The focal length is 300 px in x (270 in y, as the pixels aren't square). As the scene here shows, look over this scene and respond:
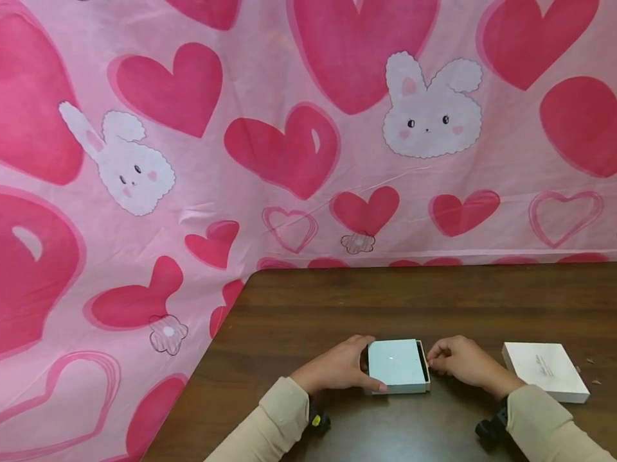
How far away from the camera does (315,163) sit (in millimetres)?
619

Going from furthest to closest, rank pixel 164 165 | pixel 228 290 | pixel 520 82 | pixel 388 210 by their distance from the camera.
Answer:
pixel 228 290 > pixel 388 210 > pixel 164 165 > pixel 520 82

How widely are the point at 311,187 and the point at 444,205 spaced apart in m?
0.30

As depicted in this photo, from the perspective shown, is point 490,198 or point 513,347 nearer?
point 513,347

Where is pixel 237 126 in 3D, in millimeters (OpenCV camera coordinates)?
(-136, -226, 597)

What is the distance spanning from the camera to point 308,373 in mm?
470

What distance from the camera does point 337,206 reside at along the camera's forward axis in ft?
2.24

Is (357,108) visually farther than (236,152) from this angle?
No

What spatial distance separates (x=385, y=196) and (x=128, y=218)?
475mm

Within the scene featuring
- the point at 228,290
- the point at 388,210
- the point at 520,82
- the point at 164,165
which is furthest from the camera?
the point at 228,290

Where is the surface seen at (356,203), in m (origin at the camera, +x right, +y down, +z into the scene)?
(0.111, -0.069, 0.667)

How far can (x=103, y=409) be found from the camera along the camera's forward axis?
1.496 feet

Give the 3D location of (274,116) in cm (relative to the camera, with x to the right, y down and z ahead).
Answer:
(-6.6, -25.5, 60.5)

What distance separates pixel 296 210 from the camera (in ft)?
2.37

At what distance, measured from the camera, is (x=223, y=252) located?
760mm

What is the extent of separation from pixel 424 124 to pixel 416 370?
49.0cm

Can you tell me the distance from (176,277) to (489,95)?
2.195 feet

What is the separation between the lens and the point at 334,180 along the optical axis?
2.090ft

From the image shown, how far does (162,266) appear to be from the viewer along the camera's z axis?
54.6 cm

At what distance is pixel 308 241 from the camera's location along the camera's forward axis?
0.78 metres

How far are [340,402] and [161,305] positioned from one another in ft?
1.25

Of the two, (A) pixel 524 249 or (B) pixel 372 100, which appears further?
(A) pixel 524 249

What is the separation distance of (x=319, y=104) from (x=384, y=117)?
12.2cm
